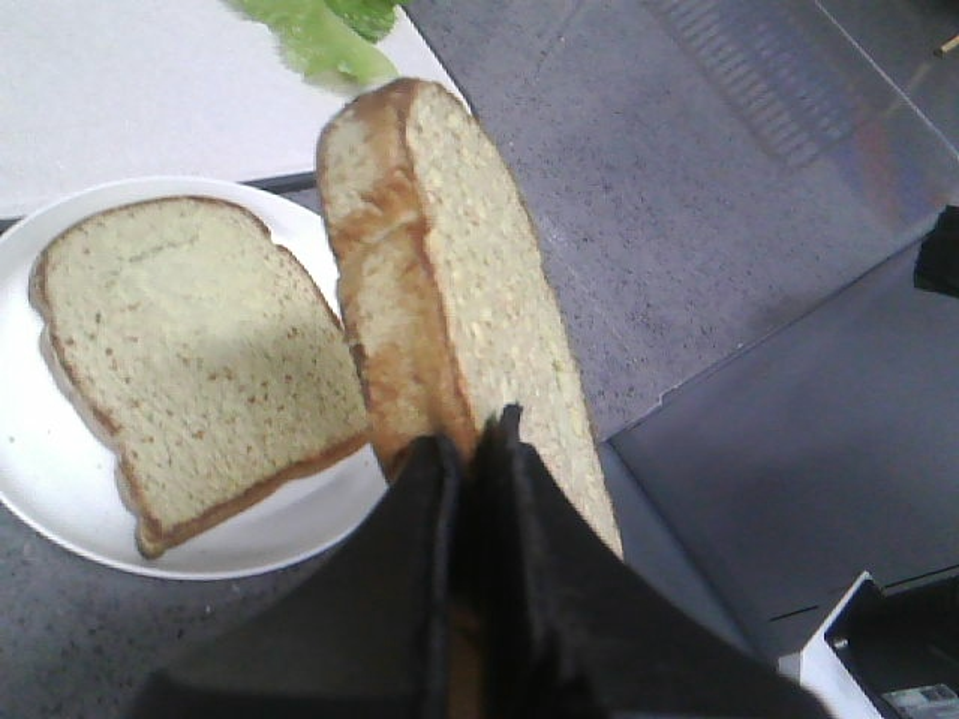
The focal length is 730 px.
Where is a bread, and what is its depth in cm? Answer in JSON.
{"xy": [201, 355], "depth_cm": 29.3}
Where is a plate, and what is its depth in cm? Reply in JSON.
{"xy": [57, 486], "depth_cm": 26.6}
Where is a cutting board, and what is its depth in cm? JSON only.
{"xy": [122, 89], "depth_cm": 37.0}
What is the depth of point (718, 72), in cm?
70.2
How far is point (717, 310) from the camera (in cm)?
50.5
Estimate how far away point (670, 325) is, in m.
0.474
